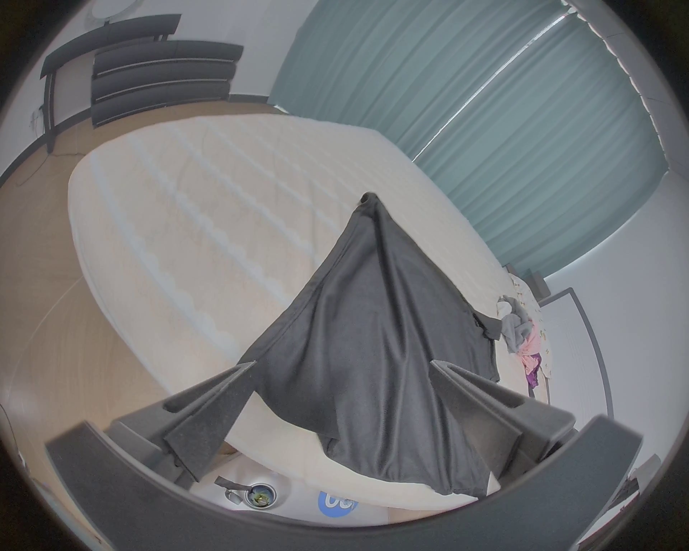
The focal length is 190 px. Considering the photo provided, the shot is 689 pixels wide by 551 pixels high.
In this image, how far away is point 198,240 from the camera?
17.1 cm

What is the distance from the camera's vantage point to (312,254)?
24.8 cm

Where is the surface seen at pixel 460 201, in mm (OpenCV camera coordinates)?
(975, -614, 1328)

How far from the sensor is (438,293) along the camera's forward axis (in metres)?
0.369

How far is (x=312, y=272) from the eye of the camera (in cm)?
23.4

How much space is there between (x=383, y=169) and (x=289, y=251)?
0.577m

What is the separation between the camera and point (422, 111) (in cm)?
104.8

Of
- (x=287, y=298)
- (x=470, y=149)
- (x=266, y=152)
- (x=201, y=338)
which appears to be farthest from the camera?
(x=470, y=149)

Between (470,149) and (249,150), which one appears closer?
(249,150)

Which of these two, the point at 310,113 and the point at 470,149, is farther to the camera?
the point at 310,113

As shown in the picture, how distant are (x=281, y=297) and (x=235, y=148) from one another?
0.300 metres

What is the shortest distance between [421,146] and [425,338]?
154.1cm

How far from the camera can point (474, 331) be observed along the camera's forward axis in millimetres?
378

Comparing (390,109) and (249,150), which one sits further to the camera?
(390,109)

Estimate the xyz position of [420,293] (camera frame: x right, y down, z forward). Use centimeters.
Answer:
(14.0, 3.4, 32.4)

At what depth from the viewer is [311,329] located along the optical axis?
0.191 metres

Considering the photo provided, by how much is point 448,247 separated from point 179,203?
0.678 meters

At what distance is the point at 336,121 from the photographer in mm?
1373

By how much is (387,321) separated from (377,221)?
197mm

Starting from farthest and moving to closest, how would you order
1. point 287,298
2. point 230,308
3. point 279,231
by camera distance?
point 279,231 → point 287,298 → point 230,308

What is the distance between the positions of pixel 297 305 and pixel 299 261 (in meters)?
0.060

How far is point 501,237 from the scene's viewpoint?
51.68 inches

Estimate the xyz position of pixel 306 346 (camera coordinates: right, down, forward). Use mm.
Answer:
(-37, 72, 180)
